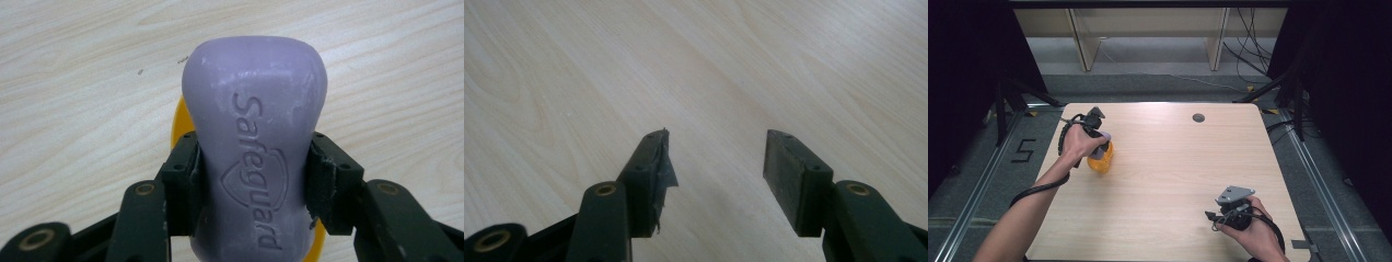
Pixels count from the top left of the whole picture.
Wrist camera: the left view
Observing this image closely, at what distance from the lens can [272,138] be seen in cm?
7.3

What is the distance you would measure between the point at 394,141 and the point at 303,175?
13.4 centimetres

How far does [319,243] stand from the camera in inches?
3.95

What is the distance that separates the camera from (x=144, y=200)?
6.4cm

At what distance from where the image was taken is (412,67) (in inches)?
7.02

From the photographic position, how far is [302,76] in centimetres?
7.0

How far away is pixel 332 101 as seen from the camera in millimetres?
178

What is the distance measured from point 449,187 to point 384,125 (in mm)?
65

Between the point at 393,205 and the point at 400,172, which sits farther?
the point at 400,172

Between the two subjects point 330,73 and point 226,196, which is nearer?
point 226,196

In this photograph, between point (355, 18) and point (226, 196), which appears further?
point (355, 18)

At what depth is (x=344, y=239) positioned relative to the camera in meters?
0.175

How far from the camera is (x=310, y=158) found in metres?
0.086

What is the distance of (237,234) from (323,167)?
36 millimetres

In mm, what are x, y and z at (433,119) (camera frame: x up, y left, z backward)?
(9, -152, -177)

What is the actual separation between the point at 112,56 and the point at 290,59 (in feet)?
0.519

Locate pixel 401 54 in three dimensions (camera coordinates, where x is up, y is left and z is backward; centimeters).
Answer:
(5.8, -12.9, -17.9)

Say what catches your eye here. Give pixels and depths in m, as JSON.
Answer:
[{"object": "yellow dish", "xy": [180, 123], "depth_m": 0.121}]
